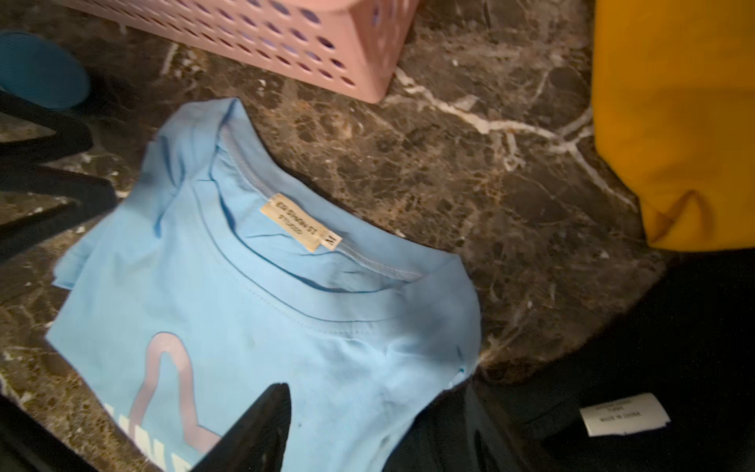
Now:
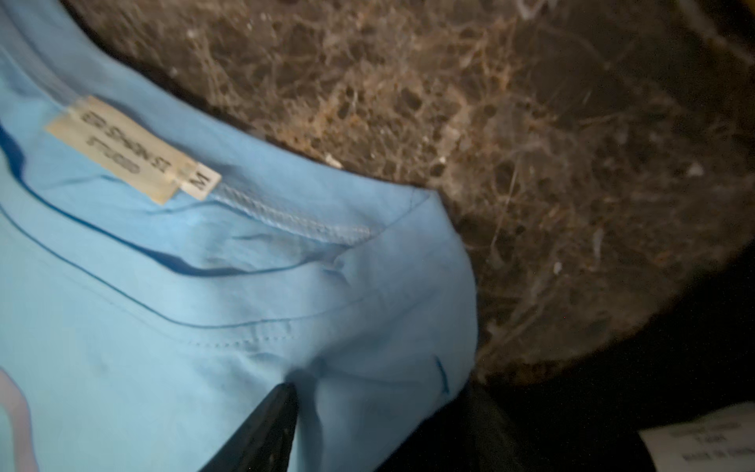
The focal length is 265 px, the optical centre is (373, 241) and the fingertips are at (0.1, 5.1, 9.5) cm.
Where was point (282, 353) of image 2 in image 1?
[365, 341]
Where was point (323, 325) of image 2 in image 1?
[392, 325]
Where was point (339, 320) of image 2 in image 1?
[401, 323]
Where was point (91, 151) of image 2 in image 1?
[280, 221]
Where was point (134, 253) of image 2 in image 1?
[288, 276]
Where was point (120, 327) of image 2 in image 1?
[268, 316]
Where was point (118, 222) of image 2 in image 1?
[282, 259]
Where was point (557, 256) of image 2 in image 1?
[529, 297]
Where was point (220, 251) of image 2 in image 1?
[337, 279]
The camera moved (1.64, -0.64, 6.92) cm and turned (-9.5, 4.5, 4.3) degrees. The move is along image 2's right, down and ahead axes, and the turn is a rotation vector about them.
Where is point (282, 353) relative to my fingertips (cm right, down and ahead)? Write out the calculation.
Same point in image 1: (365, 341)
Lens distortion: small
Corrected for the turn = (365, 341) rotated by (9.5, -4.5, -4.3) degrees = (351, 295)
Parallax in x = 351 - 282 = 69 px
Pixels from centre = 351 - 373 = -22 px
Depth = (focal length · move right - pixels from centre · move ahead) / parallax = (265 · 1.64 - (-22) · 6.92) / 69 = (434.6 - (-152.24)) / 69 = 586.84 / 69 = 8.5 cm
Right of the camera ≈ -2.9 cm
Down from the camera ≈ 3.4 cm
From the fingertips = (right, down, depth) - fingertips = (-2.9, 3.4, 8.5) - (0.1, 5.1, 9.5) = (-3.0, -1.7, -1.0) cm
Would closing now pinch that exact spot? no
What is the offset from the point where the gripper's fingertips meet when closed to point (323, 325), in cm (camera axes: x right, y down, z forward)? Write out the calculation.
Same point in image 1: (392, 325)
Lens distortion: small
Corrected for the turn = (392, 325) rotated by (9.5, -4.5, -4.3) degrees = (375, 278)
Parallax in x = 375 - 323 = 52 px
Pixels from centre = 375 - 373 = 2 px
Depth = (focal length · move right - pixels from centre · move ahead) / parallax = (265 · 1.64 - 2 · 6.92) / 52 = (434.6 - 13.84) / 52 = 420.76 / 52 = 8.1 cm
Right of the camera ≈ -1.5 cm
Down from the camera ≈ 2.4 cm
From the fingertips = (right, down, depth) - fingertips = (-1.5, 2.4, 8.1) - (0.1, 5.1, 9.5) = (-1.6, -2.7, -1.4) cm
Would closing now pinch that exact spot? no
